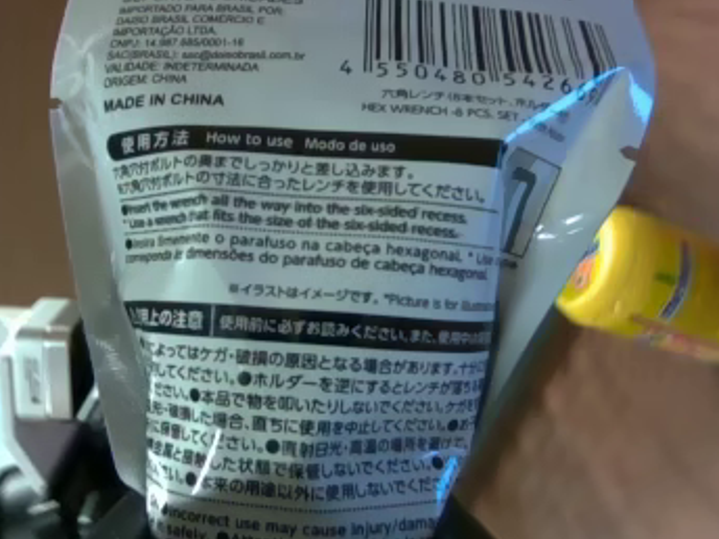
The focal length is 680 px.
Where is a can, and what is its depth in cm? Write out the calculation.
Location: (663, 289)
Opposite edges: (655, 345), (699, 237)
Apparent span = sqrt((699 - 655)^2 + (345 - 237)^2) = 117 px
Actual span: about 5.2 cm
Distance from the camera = focal length * actual span / apparent span = 680 * 5.2 / 117 = 30.2 cm
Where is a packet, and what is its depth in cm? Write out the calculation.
Location: (348, 141)
Opposite edges: (65, 224), (537, 323)
Apparent span = sqrt((537 - 65)^2 + (323 - 224)^2) = 482 px
Actual span: about 6.0 cm
Distance from the camera = focal length * actual span / apparent span = 680 * 6.0 / 482 = 8.5 cm
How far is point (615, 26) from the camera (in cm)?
8.9
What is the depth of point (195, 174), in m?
0.08
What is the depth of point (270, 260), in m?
0.08
